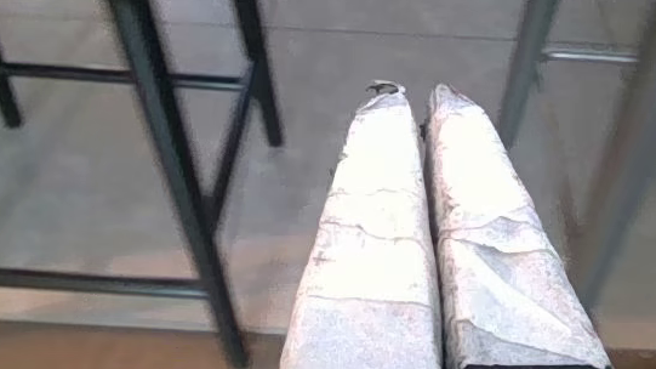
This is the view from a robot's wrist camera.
Operator: How much extra distance from the camera does pixel 1,29 have compared with pixel 648,249 in meters?
Robot: 0.31
Operator: How much extra distance from the camera does pixel 41,29 have compared with pixel 166,358 in meters?
Robot: 0.42
Operator: How much extra distance from the camera does pixel 417,49 have compared with pixel 52,213 in meters?
Robot: 0.27
Operator: Checking: how far is pixel 221,23 from my camera right now in meters?
Robot: 1.40
